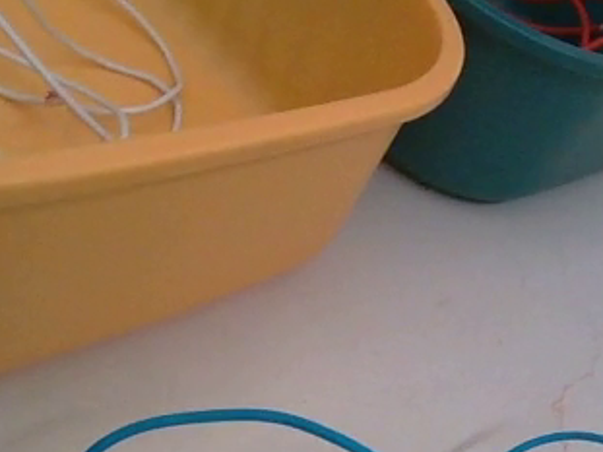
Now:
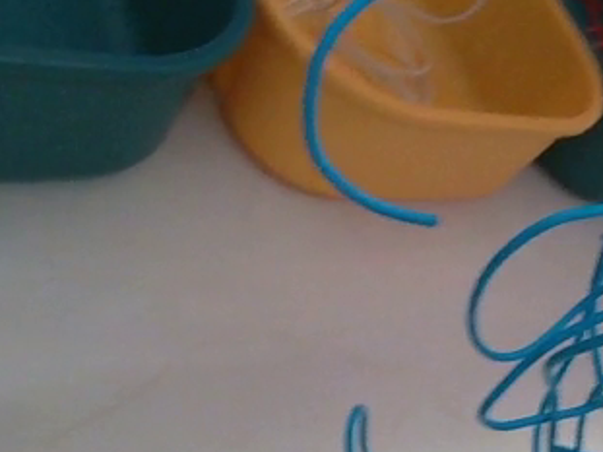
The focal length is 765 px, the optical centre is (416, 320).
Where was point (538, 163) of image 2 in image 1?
[396, 169]
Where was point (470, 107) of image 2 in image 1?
[258, 111]
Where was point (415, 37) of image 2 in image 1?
[143, 23]
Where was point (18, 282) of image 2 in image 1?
out of view
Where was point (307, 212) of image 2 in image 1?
out of view
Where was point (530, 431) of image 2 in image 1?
out of view
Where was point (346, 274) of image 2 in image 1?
out of view
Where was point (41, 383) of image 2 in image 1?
out of view
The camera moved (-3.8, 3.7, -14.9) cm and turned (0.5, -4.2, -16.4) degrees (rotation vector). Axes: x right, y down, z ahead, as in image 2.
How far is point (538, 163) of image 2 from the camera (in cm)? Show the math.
Same point in image 1: (396, 169)
Lens distortion: small
Without the rotation = (396, 169) rotated by (-0.5, 4.2, 16.4) degrees = (494, 184)
Parallax in x = 494 − 538 = -44 px
Pixels from centre = 494 − 416 = 78 px
Depth = (focal length × move right − pixels from centre × move ahead) ÷ parallax = (765 × (-3.8) − 78 × (-14.9)) ÷ (-44) = (-2907 − (-1162.2)) ÷ (-44) = -1744.8 ÷ (-44) = 39.7 cm
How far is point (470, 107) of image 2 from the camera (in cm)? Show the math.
Same point in image 1: (258, 111)
Lens distortion: small
Without the rotation = (258, 111) rotated by (-0.5, 4.2, 16.4) degrees = (379, 92)
Parallax in x = 379 − 470 = -91 px
Pixels from centre = 379 − 416 = -37 px
Depth = (focal length × move right − pixels from centre × move ahead) ÷ parallax = (765 × (-3.8) − (-37) × (-14.9)) ÷ (-91) = (-2907 − 551.3) ÷ (-91) = -3458.3 ÷ (-91) = 38.0 cm
